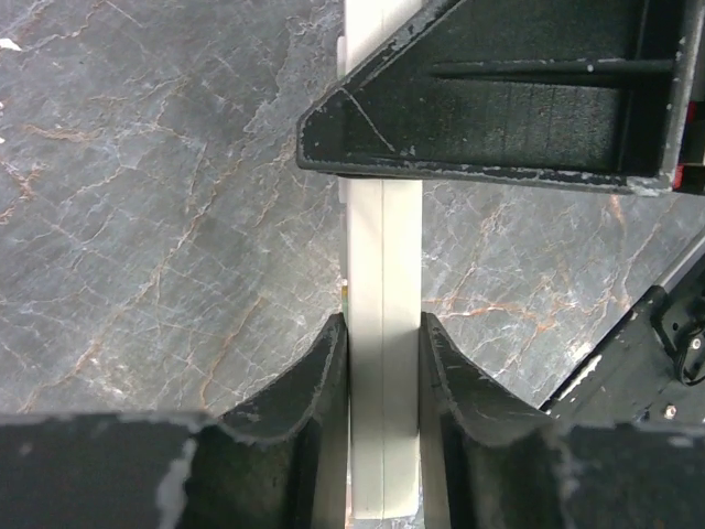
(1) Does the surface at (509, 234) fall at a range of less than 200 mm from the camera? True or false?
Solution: False
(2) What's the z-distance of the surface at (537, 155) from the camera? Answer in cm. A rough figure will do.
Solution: I'd estimate 10 cm.
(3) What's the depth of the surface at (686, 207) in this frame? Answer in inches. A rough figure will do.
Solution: Approximately 14 in.
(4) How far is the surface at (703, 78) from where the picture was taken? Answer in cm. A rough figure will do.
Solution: Roughly 10 cm from the viewpoint.
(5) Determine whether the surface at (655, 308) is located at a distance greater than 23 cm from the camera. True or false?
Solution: True
